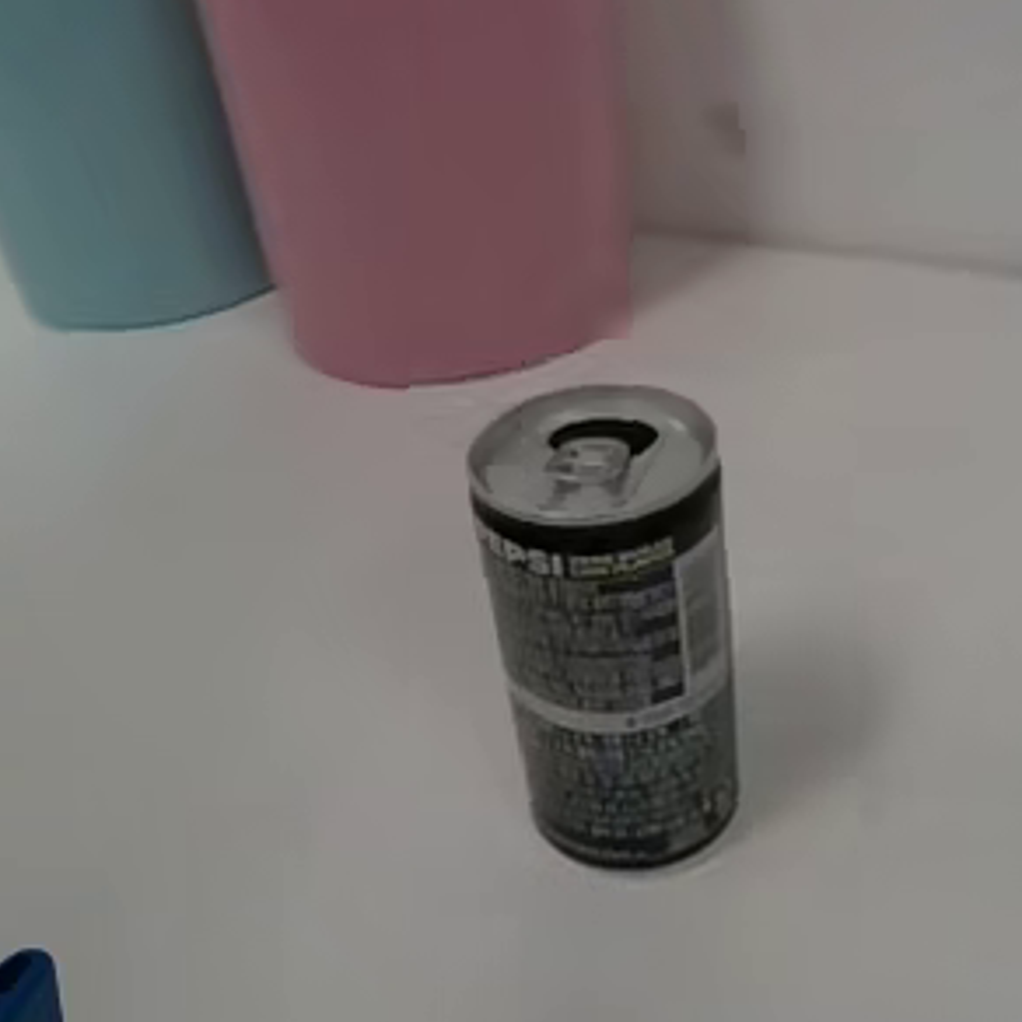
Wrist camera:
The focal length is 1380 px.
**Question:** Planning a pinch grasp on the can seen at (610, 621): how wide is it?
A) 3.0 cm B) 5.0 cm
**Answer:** B

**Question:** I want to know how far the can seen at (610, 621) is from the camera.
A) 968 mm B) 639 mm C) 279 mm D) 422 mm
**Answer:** C

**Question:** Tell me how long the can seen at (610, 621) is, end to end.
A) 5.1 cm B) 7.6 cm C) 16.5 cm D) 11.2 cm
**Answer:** D

